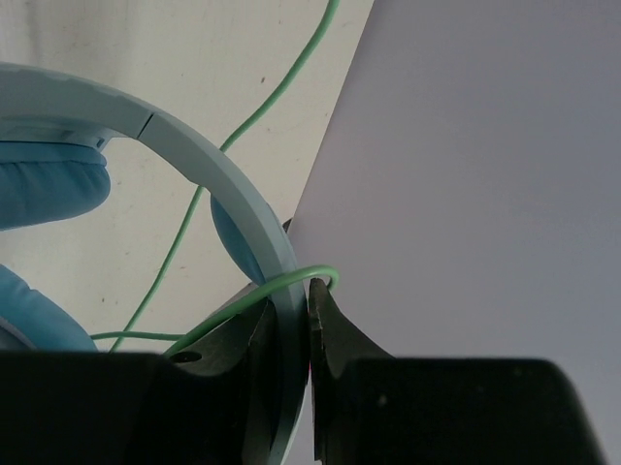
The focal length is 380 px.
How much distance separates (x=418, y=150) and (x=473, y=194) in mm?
104

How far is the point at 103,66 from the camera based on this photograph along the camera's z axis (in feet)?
0.77

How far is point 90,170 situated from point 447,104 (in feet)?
1.66

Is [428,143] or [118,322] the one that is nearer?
[118,322]

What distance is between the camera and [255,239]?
108 mm

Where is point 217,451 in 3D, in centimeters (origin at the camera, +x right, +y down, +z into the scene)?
(-1.5, 3.5, 6.2)

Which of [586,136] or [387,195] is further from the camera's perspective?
[387,195]

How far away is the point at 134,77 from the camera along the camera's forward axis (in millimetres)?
259

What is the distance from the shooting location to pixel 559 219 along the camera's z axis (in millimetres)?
515

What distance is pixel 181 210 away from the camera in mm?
393

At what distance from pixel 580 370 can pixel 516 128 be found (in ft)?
1.27

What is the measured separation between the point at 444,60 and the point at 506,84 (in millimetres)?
86

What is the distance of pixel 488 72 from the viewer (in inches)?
19.19

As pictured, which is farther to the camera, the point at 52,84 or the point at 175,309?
the point at 175,309

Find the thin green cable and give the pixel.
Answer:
(180, 235)

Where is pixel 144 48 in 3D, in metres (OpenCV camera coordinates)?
(-0.112, -0.128, 0.253)

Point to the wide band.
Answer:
(254, 228)

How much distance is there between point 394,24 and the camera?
517 mm

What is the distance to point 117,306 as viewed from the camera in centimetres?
38.6
